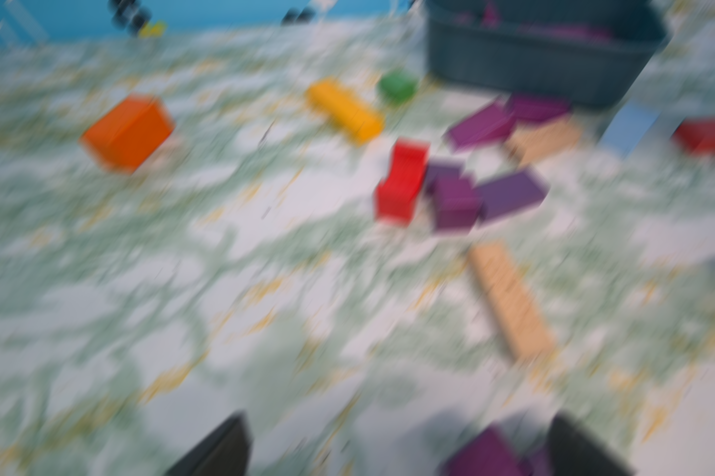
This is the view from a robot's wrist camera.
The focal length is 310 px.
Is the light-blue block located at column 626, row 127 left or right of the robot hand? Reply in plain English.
Relative to the end effector, the light-blue block located at column 626, row 127 falls on the right.
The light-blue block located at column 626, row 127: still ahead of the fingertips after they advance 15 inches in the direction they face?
No
